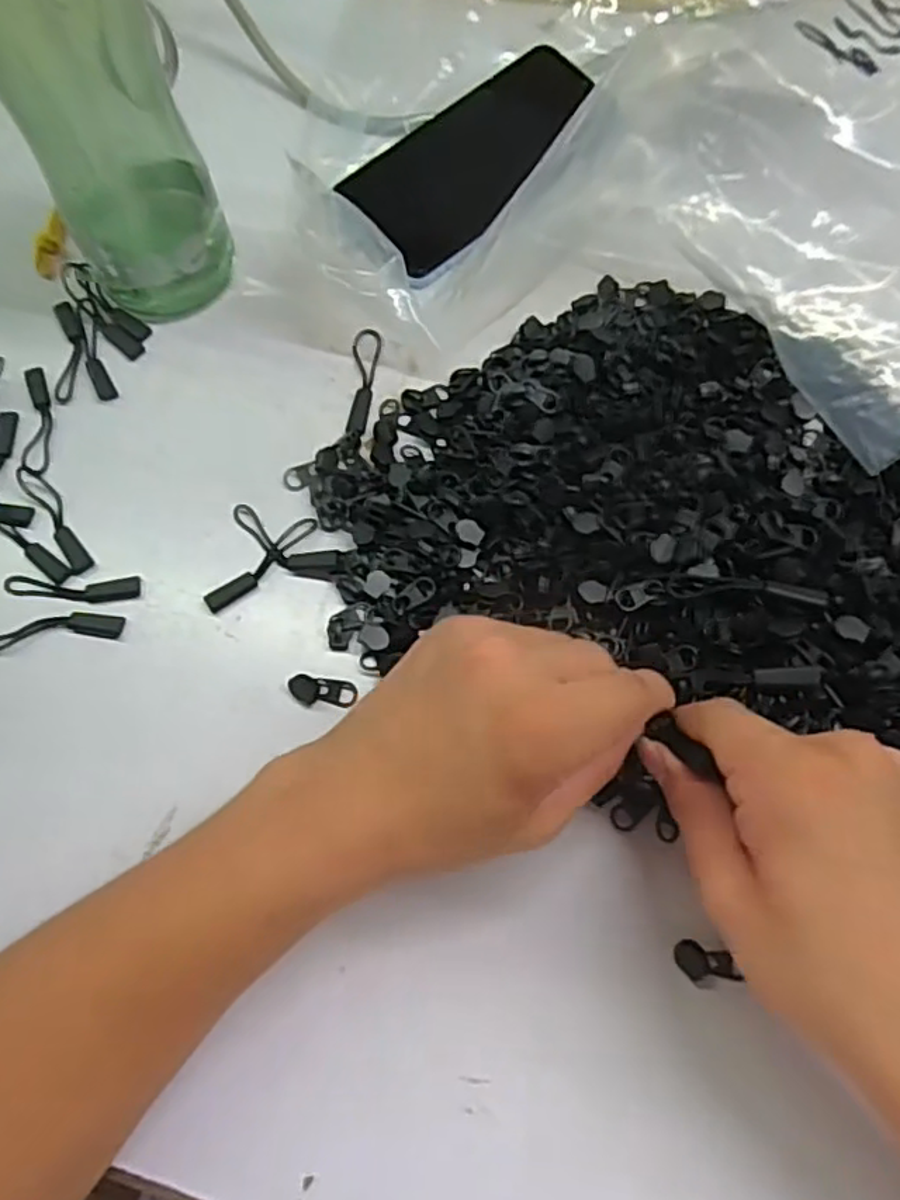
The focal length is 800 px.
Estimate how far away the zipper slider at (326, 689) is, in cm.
33.8
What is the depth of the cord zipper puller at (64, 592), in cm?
35.7
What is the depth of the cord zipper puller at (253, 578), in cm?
35.9
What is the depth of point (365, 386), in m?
0.391
